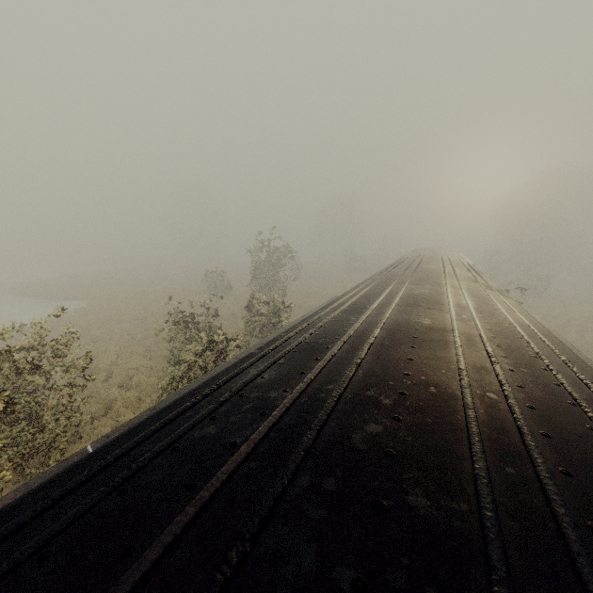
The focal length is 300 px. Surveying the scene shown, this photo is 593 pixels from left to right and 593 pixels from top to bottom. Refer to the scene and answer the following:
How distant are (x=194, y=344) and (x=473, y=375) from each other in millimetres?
9938

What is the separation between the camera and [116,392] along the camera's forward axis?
12219 millimetres

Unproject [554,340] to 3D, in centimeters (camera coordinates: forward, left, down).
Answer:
(399, -342, 58)

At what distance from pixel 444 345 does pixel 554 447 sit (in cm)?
143

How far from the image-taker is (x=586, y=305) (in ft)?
89.4

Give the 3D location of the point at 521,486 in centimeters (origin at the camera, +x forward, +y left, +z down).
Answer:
(143, -107, 90)

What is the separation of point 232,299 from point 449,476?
96.9 ft

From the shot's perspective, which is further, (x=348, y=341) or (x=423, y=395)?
(x=348, y=341)

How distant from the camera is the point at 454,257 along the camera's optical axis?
641 inches

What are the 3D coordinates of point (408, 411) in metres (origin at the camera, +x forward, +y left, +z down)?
(1.95, -0.73, 0.75)

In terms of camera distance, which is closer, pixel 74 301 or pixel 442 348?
pixel 442 348

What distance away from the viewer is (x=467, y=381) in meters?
2.33

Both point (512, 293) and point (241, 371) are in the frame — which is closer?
point (241, 371)

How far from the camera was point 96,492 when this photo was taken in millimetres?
1468

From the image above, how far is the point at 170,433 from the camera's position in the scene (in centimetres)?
197

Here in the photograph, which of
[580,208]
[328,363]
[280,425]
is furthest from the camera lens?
[580,208]

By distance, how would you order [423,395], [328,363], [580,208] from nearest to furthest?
[423,395]
[328,363]
[580,208]

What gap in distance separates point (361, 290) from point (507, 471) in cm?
561

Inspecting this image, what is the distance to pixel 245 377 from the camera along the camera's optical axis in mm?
2738
